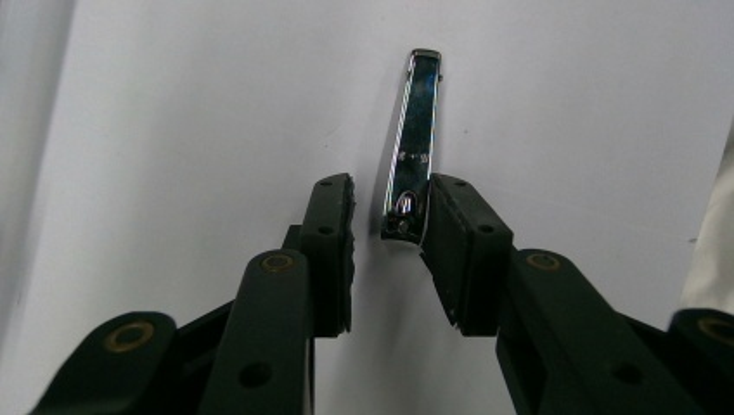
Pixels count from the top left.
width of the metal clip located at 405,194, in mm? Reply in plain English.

Maybe 10mm.

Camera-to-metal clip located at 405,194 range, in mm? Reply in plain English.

It's about 100mm away.

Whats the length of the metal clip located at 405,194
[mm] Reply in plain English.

It's 55mm long.

